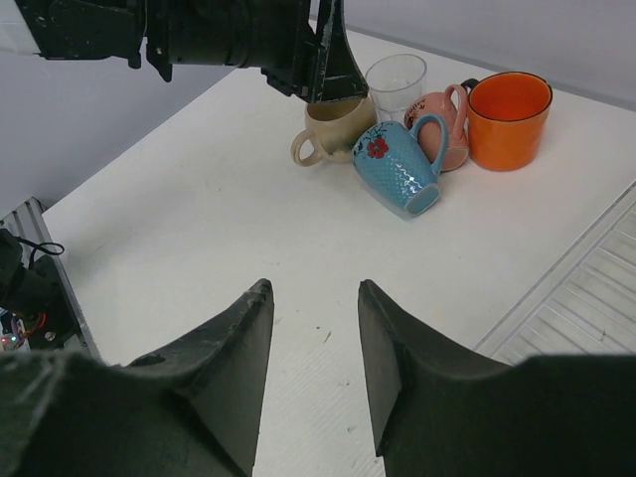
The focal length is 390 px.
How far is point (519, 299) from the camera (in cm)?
39.3
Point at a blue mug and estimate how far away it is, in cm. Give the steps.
Pixel: (392, 163)
Edges: (353, 154), (441, 167)
Apparent size = √((441 - 353)² + (167 - 154)²) = 89 px
Physical size ≈ 10.7 cm
Distance = focal length × physical size / apparent size = 390 × 10.7 / 89 = 46.9 cm
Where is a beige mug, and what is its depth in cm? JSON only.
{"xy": [334, 124], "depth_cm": 50.2}
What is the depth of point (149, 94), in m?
0.838
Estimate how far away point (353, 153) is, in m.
0.492
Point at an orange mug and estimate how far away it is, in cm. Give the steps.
Pixel: (509, 103)
Edges: (505, 73), (516, 168)
Apparent size = √((516 - 505)² + (168 - 73)²) = 96 px
Physical size ≈ 11.4 cm
Distance = focal length × physical size / apparent size = 390 × 11.4 / 96 = 46.3 cm
